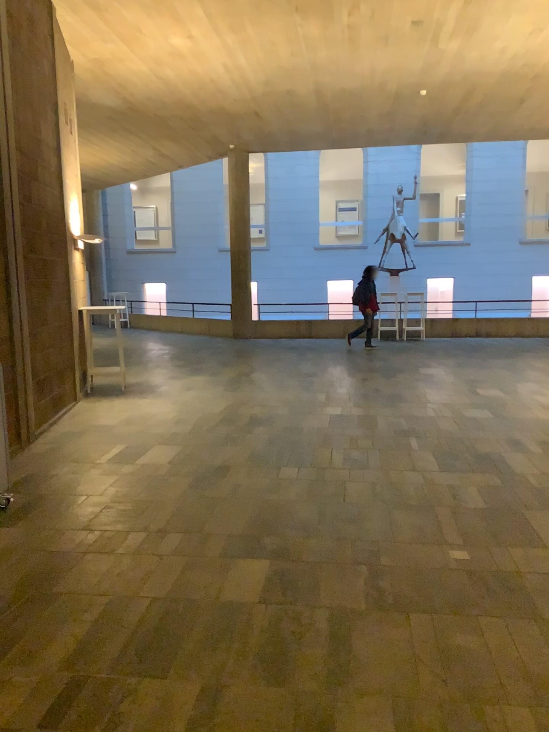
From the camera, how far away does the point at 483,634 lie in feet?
8.55

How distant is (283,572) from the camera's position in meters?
3.20

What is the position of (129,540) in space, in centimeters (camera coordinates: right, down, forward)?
(-85, 108, 359)

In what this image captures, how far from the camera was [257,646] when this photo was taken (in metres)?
2.54

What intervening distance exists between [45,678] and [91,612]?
1.51 ft

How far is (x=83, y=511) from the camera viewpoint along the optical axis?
4.02 metres

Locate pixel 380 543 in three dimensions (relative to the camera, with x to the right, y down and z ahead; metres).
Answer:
(0.62, 1.07, 3.52)

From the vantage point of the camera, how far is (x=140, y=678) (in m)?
2.35

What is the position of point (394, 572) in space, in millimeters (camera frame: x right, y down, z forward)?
(634, 1118, 3172)

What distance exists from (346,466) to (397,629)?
230 cm

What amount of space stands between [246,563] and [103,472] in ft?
6.42

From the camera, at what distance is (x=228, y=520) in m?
3.88

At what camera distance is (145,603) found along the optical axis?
2.89 m

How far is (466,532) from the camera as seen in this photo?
3652 mm

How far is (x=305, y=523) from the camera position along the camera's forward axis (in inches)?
151

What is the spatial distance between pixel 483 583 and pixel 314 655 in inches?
41.5
